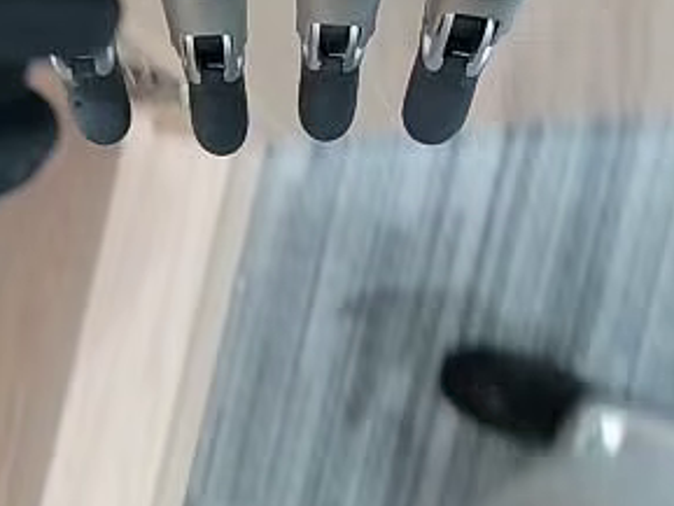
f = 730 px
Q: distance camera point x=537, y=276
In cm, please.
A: 61.5
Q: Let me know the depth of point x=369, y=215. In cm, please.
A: 66.2
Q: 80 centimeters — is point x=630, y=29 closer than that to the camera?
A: Yep
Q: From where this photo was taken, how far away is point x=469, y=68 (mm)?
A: 162
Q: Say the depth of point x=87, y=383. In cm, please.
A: 62.5
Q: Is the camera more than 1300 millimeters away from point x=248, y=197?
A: Nope
